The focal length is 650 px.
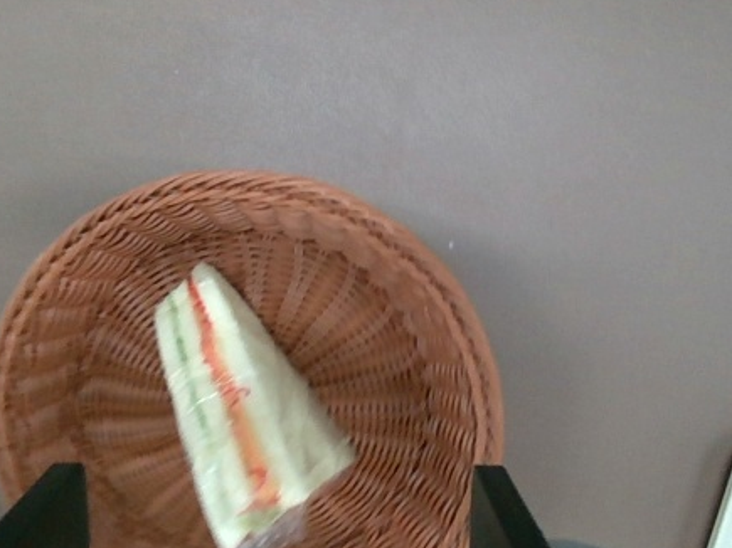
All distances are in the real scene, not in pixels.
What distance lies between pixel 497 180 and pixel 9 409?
317mm

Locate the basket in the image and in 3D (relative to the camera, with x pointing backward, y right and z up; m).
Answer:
(42, 342), at (-0.370, -0.188, -0.040)

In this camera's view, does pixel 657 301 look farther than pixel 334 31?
Yes

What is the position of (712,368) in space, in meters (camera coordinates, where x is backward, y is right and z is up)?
(-0.424, 0.219, -0.060)

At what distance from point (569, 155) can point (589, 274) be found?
75 mm

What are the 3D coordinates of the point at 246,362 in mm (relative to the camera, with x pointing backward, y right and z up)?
(-327, -60, -44)

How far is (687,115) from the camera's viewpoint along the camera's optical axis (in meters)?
0.395

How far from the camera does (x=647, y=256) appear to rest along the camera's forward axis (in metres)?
0.410

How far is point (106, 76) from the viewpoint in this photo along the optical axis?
0.381 m

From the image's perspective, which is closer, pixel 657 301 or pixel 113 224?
pixel 113 224

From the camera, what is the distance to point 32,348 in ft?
1.201

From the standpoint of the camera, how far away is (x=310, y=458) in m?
0.317

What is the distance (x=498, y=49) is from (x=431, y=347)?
179 mm

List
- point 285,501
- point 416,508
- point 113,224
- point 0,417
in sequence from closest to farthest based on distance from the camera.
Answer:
1. point 285,501
2. point 113,224
3. point 0,417
4. point 416,508

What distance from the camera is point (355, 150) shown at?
393 millimetres

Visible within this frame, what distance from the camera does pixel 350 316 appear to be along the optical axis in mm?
397

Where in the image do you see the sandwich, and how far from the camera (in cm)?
(243, 409), 31.6 cm

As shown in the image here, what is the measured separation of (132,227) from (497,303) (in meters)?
0.223

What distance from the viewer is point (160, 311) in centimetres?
37.0
